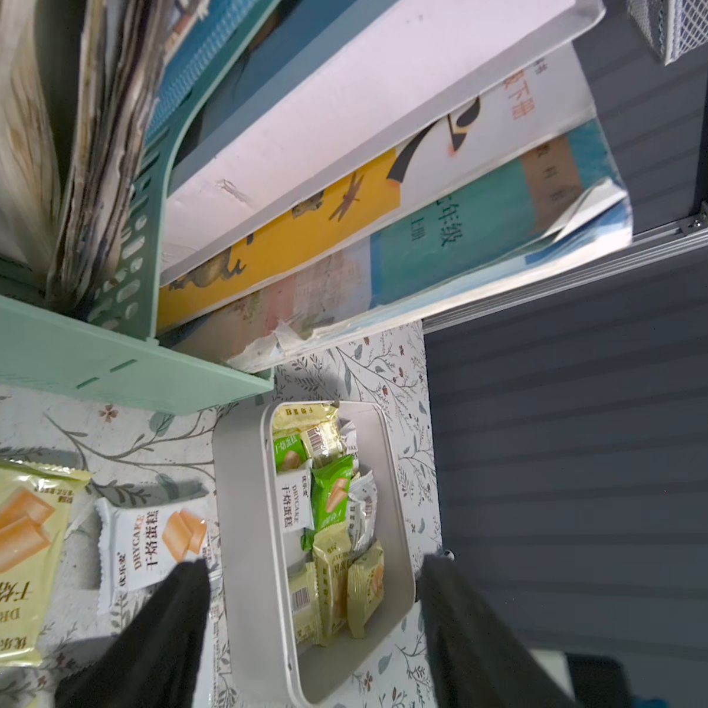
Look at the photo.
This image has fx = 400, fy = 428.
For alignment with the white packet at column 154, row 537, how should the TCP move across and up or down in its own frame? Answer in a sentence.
It's 9 cm to the left and 11 cm down.
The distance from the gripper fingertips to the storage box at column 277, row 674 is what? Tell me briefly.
Around 21 cm to the storage box at column 277, row 674.
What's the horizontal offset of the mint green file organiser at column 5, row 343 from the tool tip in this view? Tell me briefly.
Looks like 12 cm to the left.
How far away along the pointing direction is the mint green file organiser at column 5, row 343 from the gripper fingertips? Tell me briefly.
8 cm more.
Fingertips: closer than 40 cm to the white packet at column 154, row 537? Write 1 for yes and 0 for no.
1
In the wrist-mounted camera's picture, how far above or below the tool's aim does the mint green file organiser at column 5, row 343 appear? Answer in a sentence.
That's 2 cm up, gripper frame.
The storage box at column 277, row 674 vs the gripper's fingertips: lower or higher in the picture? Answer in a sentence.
The storage box at column 277, row 674 is lower in the picture.
